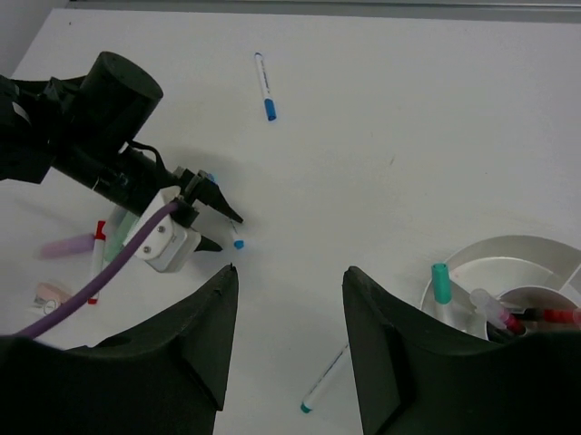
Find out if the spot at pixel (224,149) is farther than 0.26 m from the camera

yes

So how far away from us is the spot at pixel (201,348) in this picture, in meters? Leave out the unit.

0.089

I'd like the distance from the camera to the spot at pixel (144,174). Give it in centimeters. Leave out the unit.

34.0

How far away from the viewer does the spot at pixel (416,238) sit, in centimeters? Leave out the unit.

38.5

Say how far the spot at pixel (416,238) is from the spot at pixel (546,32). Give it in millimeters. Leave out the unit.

291

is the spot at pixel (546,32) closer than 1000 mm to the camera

yes

